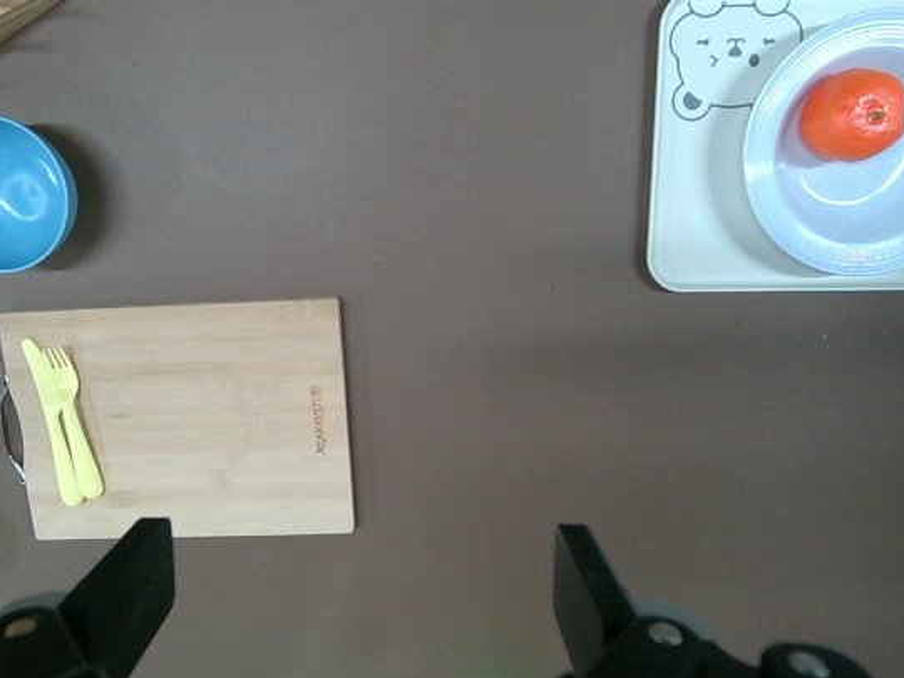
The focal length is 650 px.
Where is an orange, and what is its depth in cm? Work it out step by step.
Position in the image: (852, 119)
Edge pixels: (849, 159), (857, 69)
Apparent size = √((857 - 849)² + (159 - 69)²) = 90 px
Actual size ≈ 7.2 cm
Depth = focal length · actual size / apparent size = 650 · 7.2 / 90 = 52.0 cm
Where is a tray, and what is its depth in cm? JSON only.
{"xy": [710, 245], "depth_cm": 59.6}
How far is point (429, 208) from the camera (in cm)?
60.1
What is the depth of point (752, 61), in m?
0.57
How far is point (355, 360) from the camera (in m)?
0.63
